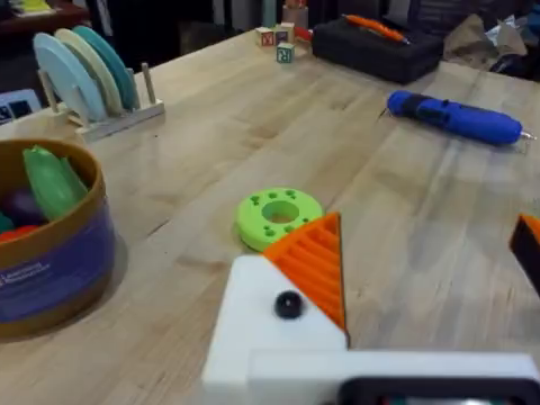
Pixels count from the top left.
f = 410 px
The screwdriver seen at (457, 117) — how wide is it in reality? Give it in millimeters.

46 mm

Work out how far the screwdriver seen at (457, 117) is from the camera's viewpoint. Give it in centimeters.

61.7 cm

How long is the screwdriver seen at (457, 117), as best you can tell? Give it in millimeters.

242 mm

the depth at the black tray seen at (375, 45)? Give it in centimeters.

76.7 cm

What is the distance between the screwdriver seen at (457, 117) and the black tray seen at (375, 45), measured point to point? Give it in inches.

9.8 in

